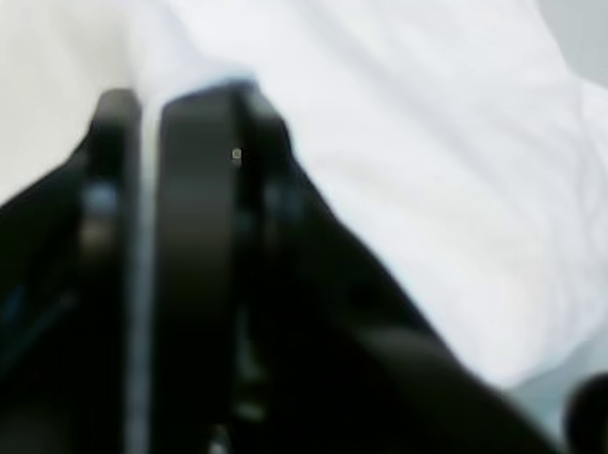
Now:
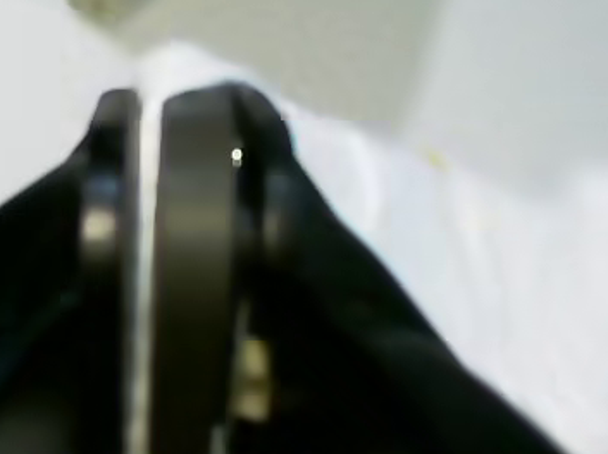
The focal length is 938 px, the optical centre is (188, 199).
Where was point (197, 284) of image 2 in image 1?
moved
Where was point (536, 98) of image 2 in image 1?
out of view
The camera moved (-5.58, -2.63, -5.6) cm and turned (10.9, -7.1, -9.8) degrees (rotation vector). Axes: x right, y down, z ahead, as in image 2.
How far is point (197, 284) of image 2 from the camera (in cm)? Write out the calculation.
In image 1: it moved, so can't triangulate
Estimated depth ≈ 9.5 cm
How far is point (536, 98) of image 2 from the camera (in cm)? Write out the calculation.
In image 1: out of view, so can't triangulate
Estimated depth ≈ 49.7 cm
